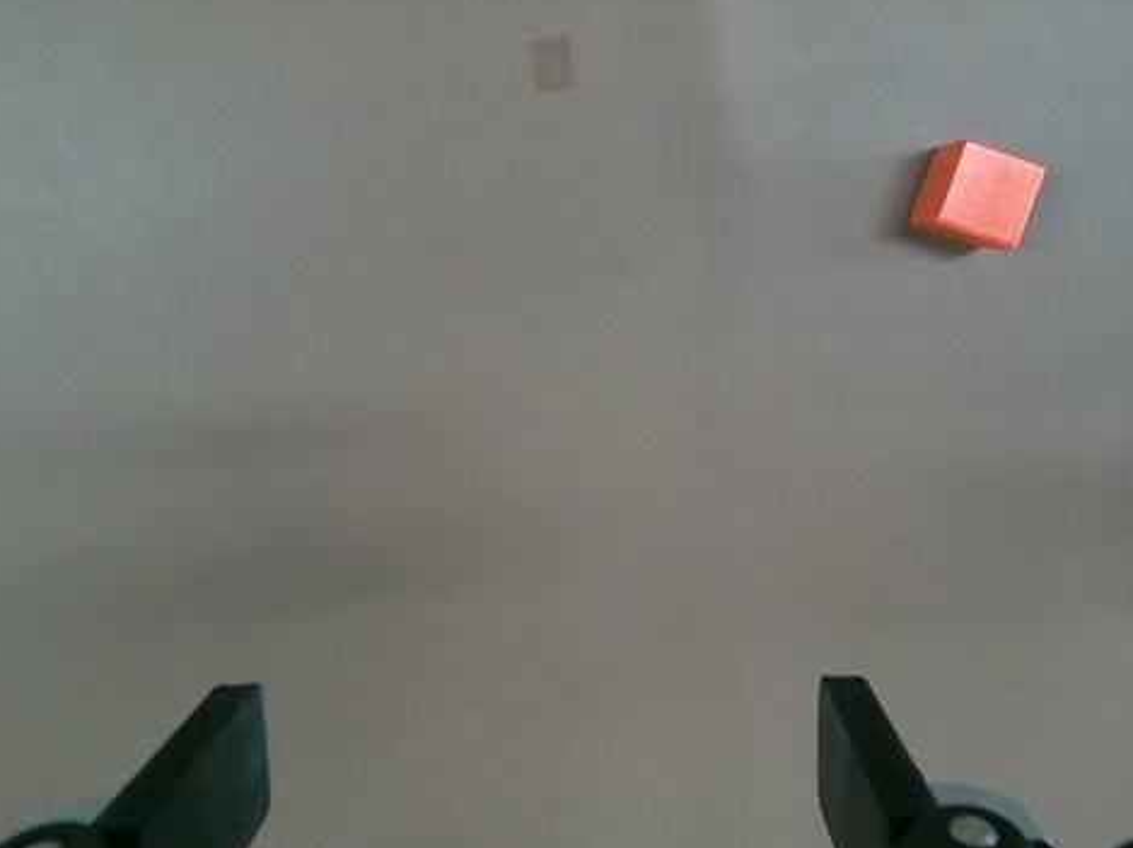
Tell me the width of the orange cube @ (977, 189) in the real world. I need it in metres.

0.061

